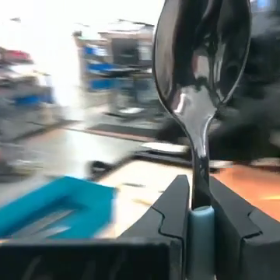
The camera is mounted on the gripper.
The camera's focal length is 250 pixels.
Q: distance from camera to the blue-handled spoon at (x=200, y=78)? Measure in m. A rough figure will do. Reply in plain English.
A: The blue-handled spoon at (x=200, y=78) has a depth from the camera of 0.11 m.
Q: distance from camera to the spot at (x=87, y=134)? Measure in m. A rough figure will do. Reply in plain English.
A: The spot at (x=87, y=134) has a depth from the camera of 4.29 m.
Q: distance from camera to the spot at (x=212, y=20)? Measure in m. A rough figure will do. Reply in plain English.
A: The spot at (x=212, y=20) has a depth from the camera of 0.10 m.
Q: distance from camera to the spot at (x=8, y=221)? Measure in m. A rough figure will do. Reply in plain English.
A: The spot at (x=8, y=221) has a depth from the camera of 0.57 m.
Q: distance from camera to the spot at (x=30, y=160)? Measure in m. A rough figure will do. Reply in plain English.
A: The spot at (x=30, y=160) has a depth from the camera of 3.35 m.
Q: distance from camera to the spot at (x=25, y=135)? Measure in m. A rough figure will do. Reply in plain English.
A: The spot at (x=25, y=135) has a depth from the camera of 4.25 m.
